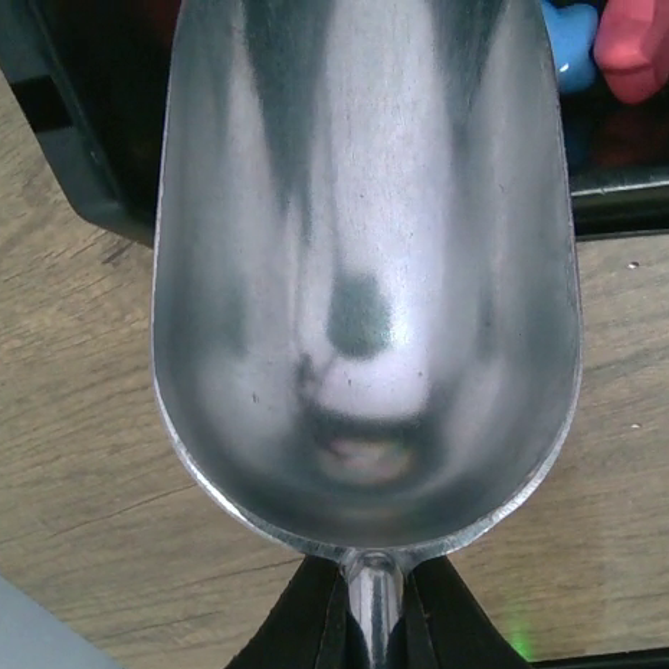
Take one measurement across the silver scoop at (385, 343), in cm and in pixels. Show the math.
True size ~ 6.2 cm
Opposite edges: (153, 343), (580, 343)
Size in pixels = 580 - 153 = 427 px
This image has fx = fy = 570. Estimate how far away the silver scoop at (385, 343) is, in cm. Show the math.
Distance = focal length * true size / size in pixels = 570 * 6.2 / 427 = 8.3 cm
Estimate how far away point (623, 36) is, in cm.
11.3
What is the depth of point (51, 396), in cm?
22.7
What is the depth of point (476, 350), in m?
0.09
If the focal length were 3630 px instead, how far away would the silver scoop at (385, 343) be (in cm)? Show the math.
Distance = focal length * true size / size in pixels = 3630 * 6.2 / 427 = 52.7 cm
